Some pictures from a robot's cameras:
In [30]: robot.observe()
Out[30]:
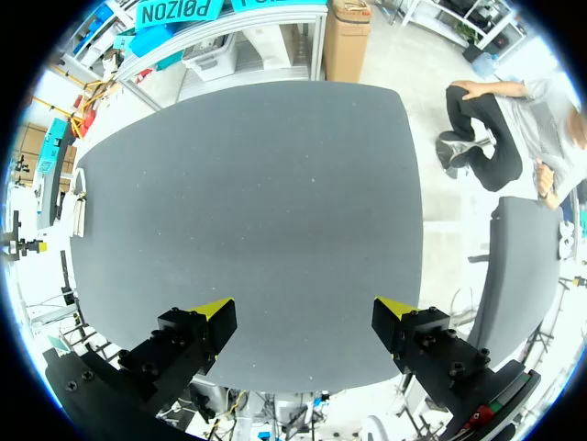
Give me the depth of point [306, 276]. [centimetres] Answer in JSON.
{"result_cm": 33.1}

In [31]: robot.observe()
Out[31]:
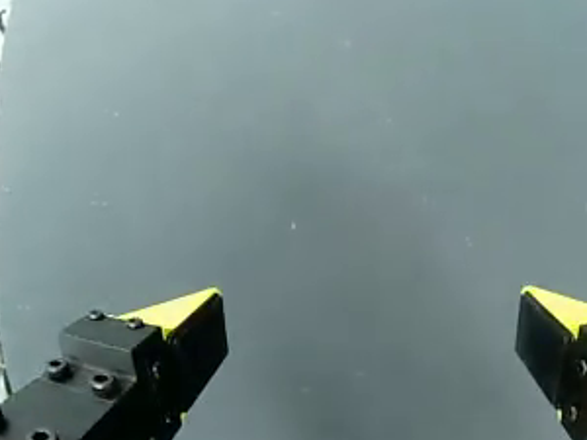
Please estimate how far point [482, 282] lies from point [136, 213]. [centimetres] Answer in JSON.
{"result_cm": 25.1}

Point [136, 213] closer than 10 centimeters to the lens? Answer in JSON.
{"result": false}

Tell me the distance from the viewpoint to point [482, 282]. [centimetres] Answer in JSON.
{"result_cm": 24.6}

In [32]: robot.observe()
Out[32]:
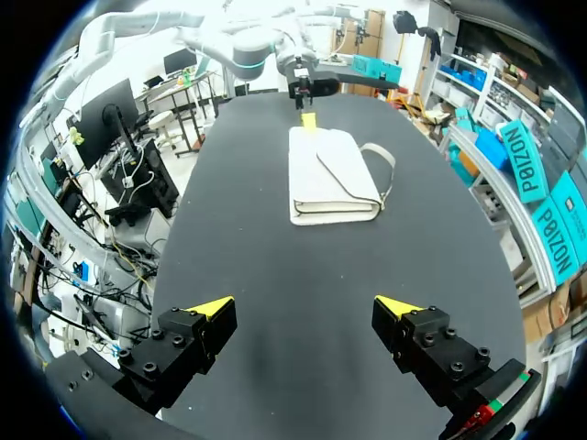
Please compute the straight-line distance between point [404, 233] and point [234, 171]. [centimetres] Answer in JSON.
{"result_cm": 33.9}

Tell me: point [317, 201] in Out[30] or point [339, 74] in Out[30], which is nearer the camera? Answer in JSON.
{"result": "point [317, 201] in Out[30]"}

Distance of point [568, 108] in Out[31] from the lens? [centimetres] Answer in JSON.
{"result_cm": 27.8}

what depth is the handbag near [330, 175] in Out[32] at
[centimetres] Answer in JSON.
{"result_cm": 27.9}

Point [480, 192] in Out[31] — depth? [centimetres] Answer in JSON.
{"result_cm": 26.8}

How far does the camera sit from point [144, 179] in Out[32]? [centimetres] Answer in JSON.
{"result_cm": 90.2}

